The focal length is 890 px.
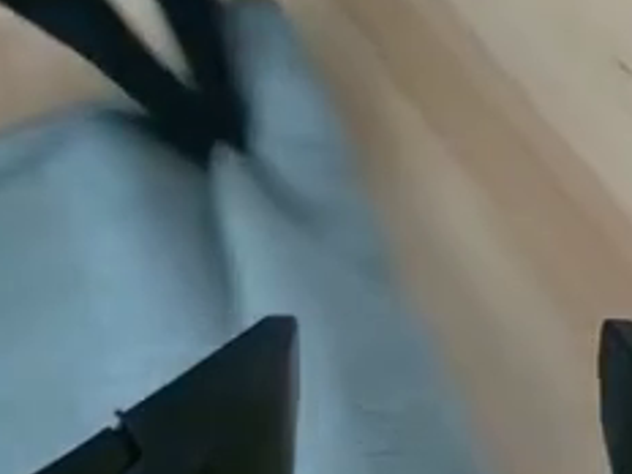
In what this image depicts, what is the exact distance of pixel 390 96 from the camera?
0.22 m

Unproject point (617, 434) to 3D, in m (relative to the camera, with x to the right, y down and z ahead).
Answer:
(0.033, 0.022, 0.097)

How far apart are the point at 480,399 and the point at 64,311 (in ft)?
0.32

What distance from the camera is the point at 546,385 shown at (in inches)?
7.41

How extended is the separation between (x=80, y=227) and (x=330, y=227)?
0.200 ft

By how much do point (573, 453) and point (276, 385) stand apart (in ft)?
0.37

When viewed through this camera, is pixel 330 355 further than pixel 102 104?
No

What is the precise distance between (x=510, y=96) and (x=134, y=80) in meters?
0.09

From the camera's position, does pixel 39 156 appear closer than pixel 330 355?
No

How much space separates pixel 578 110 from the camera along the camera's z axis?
217mm

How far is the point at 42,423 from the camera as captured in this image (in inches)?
7.69

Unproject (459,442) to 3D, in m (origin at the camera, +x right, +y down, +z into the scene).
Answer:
(0.029, 0.042, 0.180)

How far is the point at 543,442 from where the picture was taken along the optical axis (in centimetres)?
18.3

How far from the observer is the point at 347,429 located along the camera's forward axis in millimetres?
166

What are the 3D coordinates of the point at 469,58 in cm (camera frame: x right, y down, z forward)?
(4.0, -4.7, 22.7)

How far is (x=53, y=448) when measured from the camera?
193 mm

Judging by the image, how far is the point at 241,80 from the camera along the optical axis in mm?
218

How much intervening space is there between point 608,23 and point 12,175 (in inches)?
6.25

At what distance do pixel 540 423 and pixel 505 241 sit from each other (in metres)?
0.04

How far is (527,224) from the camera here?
205mm
